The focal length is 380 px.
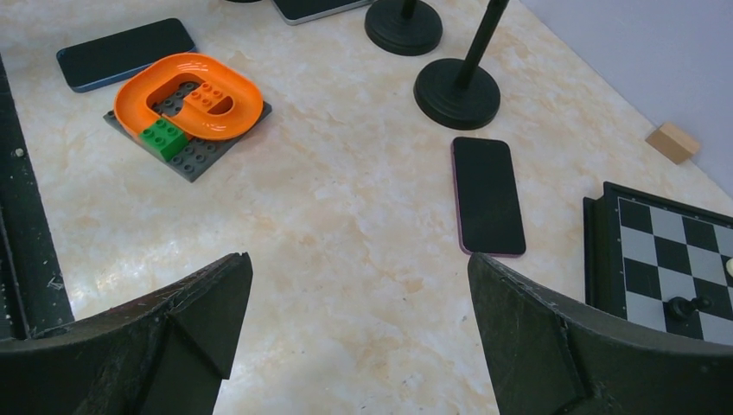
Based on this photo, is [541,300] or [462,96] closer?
[541,300]

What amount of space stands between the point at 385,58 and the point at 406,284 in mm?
312

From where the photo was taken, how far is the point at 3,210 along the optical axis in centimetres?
36.4

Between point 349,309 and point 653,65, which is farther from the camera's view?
point 653,65

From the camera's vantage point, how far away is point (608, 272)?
0.364 m

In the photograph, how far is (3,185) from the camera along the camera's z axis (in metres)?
0.376

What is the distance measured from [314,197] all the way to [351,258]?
0.257 ft

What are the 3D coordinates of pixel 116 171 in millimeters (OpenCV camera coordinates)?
(-260, -40, 384)

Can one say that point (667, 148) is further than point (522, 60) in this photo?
No

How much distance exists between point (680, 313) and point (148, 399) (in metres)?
0.428

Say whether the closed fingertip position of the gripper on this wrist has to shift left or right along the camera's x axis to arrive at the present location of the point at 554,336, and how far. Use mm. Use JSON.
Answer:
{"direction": "right", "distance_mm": 45}

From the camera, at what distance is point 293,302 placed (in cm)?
34.6

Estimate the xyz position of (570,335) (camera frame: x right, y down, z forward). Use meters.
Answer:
(0.041, 0.025, 0.075)

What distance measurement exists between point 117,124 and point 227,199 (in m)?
0.151

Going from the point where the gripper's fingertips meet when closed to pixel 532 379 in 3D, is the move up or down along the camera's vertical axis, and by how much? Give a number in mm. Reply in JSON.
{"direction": "down", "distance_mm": 22}

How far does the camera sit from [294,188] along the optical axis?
15.74 inches

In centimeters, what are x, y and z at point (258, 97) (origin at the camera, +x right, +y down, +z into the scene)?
(-12.0, -12.5, 41.4)

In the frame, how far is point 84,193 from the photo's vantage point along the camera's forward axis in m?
0.368

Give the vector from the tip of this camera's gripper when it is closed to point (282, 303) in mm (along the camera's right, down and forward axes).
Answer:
(-74, 66, 195)

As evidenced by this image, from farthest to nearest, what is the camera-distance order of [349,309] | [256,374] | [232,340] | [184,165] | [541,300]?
[184,165], [349,309], [256,374], [232,340], [541,300]

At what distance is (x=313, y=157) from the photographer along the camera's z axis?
420 millimetres

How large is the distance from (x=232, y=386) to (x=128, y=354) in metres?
0.271

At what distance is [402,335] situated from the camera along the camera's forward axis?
0.344 metres

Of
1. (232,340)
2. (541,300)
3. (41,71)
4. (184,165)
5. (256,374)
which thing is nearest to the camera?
(541,300)

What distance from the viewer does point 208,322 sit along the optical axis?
0.110 meters

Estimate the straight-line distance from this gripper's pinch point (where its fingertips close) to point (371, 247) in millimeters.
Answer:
231

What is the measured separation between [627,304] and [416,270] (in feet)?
0.647
